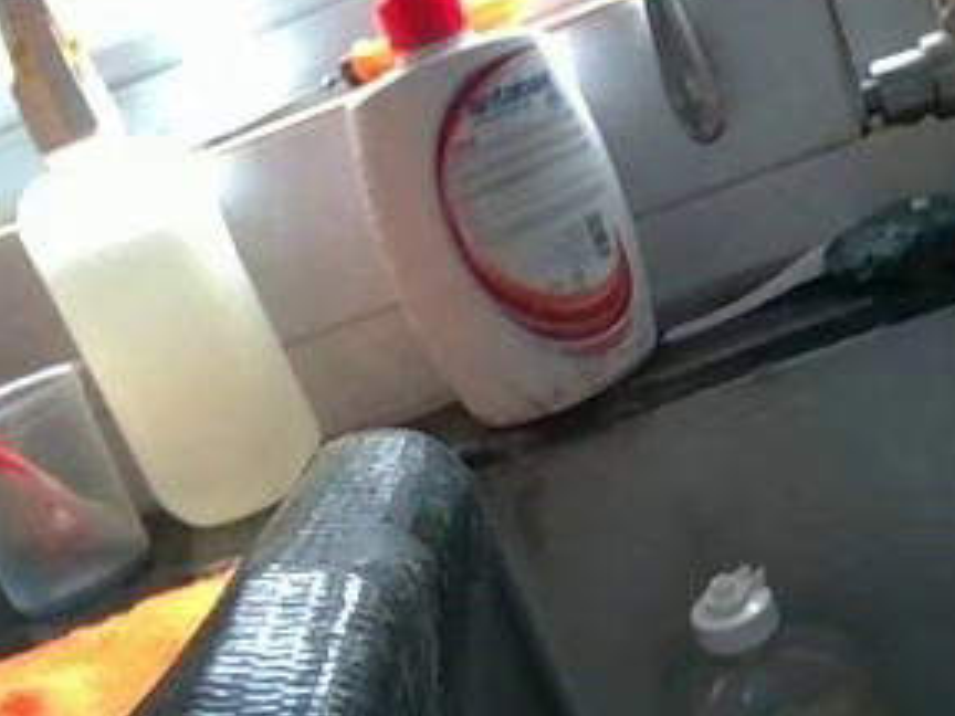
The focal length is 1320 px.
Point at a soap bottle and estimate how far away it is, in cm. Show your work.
Pixel: (124, 237)
Opposite edges: (49, 287), (218, 203)
Span in the image = √((218 − 49)² + (287 − 203)²) = 189 px
True span ≈ 6.7 cm
Distance = focal length × true span / span in the image = 1320 × 6.7 / 189 = 46.8 cm
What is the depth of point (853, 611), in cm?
49.5
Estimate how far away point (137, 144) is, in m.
0.47
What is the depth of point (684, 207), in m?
0.52
